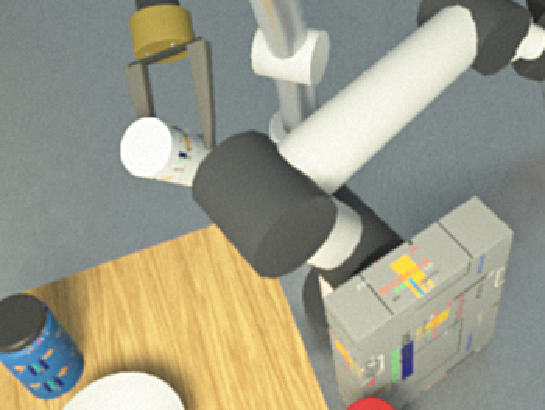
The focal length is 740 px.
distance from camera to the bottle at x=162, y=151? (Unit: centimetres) 74.2 centimeters
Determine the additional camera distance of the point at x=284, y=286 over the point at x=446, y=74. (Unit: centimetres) 20.9 centimeters
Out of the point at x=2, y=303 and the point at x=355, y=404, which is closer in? The point at x=355, y=404
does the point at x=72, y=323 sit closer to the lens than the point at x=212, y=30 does Yes
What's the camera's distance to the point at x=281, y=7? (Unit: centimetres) 90.9 centimeters
